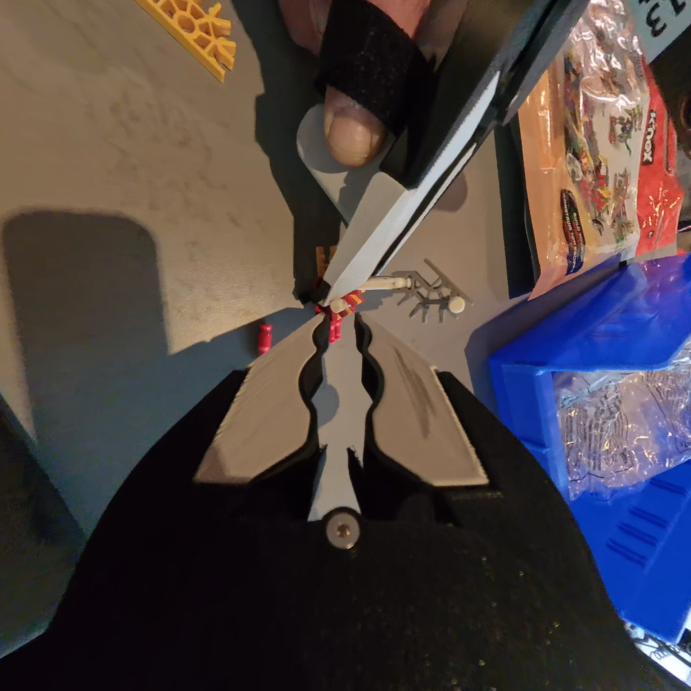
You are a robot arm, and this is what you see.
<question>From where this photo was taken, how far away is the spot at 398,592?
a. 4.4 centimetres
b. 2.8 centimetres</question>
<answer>a</answer>
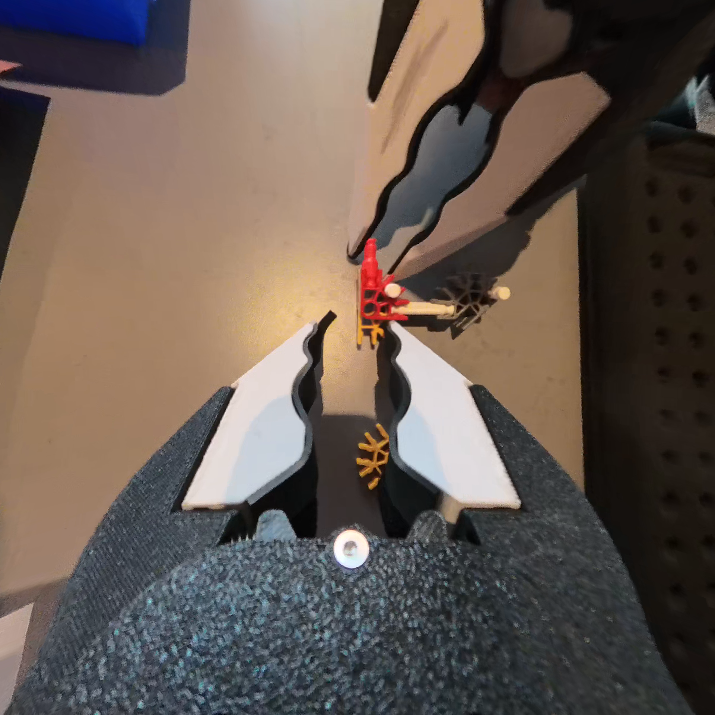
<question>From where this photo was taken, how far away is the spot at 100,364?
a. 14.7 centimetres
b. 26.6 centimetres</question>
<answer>a</answer>
